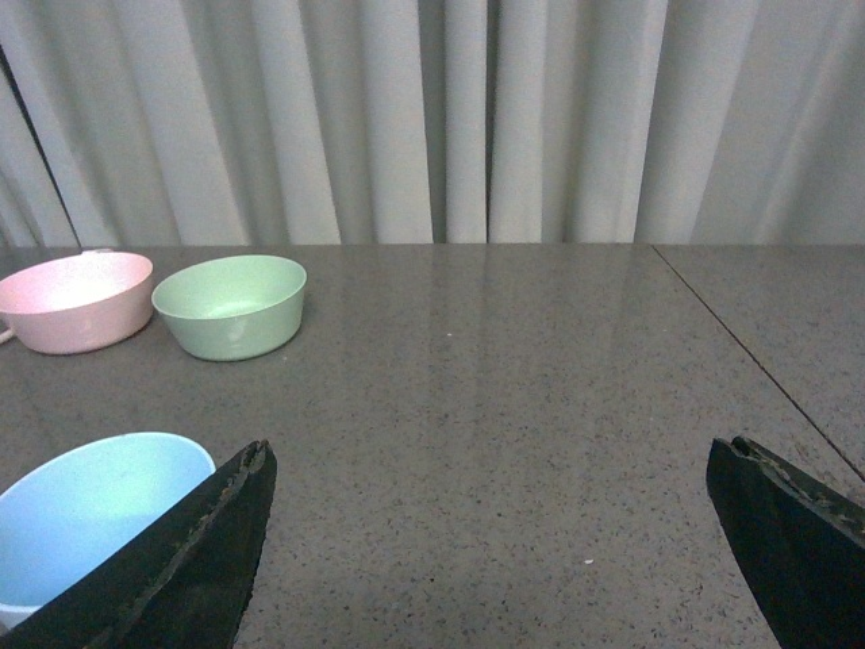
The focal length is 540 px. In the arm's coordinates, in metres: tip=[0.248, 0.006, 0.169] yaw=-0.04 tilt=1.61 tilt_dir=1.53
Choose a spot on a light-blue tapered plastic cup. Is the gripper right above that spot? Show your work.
Light-blue tapered plastic cup: at (91, 499)
Spot straight below the gripper: below the image
Offset right in the image ~ -0.152 m
Offset up in the image ~ 0.082 m
Image right, in the arm's axes = (cos(yaw), sin(yaw)) = (cos(-0.04), sin(-0.04)) = (0.999, -0.040)
Image up, in the arm's axes = (-sin(yaw), cos(yaw)) = (0.040, 0.999)
Move = offset right * image right + offset up * image up = -0.152 * (0.999, -0.040) + 0.082 * (0.040, 0.999) = (-0.149, 0.088) m
Target = tip + move = (0.248, 0.006) + (-0.149, 0.088) = (0.099, 0.094) m
Length of the move = sqrt((-0.149)**2 + 0.088**2) = 0.173 m
Lined up (within 0.02 m)? 0.173 >= 0.02, so no
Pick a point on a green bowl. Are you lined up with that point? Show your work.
Green bowl: at (248, 321)
Spot straight below the gripper: below the image
Offset right in the image ~ -0.145 m
Offset up in the image ~ 0.263 m
Image right, in the arm's axes = (cos(yaw), sin(yaw)) = (cos(-0.04), sin(-0.04)) = (0.999, -0.040)
Image up, in the arm's axes = (-sin(yaw), cos(yaw)) = (0.040, 0.999)
Move = offset right * image right + offset up * image up = -0.145 * (0.999, -0.040) + 0.263 * (0.040, 0.999) = (-0.134, 0.269) m
Target = tip + move = (0.248, 0.006) + (-0.134, 0.269) = (0.114, 0.275) m
Length of the move = sqrt((-0.134)**2 + 0.269**2) = 0.301 m
Lined up (within 0.02 m)? 0.301 >= 0.02, so no
